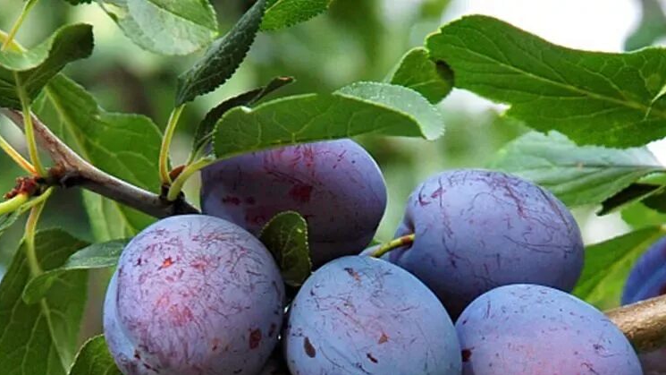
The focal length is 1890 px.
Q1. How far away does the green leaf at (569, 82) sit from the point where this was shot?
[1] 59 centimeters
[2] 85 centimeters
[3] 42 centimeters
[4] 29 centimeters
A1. [3] 42 centimeters

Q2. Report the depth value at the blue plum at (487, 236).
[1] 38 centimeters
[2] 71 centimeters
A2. [1] 38 centimeters

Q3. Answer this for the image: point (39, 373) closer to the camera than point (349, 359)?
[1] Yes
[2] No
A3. [2] No

